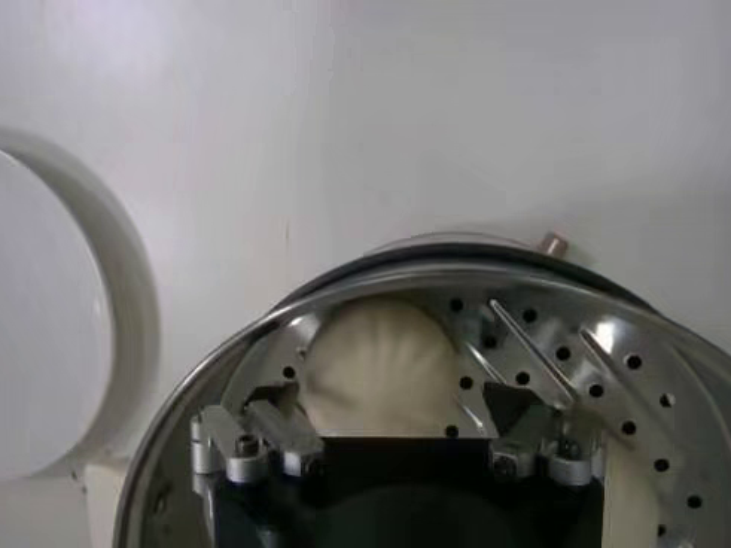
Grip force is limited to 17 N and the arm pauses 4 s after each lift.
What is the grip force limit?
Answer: The grip force limit is 17 N.
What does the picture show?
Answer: A gripper reaches over a pale, pleated bun in a perforated metal steamer on a light surface.
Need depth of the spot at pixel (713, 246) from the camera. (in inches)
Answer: About 14.0 inches.
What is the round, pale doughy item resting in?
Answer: A metal pan with holes
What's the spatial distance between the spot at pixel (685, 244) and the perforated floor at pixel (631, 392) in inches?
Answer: About 7.2 inches apart.
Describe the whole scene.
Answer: A gripper with two metal fingers is held over a round, shiny metal steamer pan with holes in its base. A pale, pleated bun sits in the pan, with part of another pale item at the lower right. The pan is on a plain whitish surface, and a round white object is partly visible at the left edge.
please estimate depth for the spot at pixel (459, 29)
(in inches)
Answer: About 14.2 inches.
